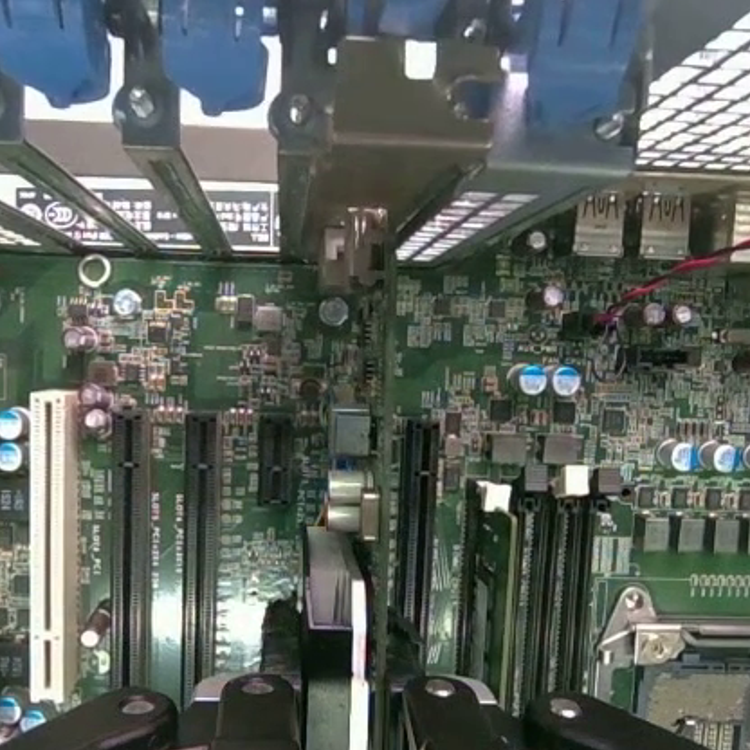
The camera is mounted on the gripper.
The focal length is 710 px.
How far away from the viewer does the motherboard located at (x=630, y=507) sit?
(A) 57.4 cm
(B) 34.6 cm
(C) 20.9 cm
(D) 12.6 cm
(C)
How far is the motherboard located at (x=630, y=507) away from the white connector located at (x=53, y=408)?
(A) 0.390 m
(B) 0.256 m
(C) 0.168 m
(C)
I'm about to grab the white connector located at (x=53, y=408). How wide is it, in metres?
0.013 m.
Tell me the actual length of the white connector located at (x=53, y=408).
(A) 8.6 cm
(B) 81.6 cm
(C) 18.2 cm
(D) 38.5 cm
(A)
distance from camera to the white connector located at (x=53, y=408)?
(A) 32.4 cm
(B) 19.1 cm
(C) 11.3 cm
(B)
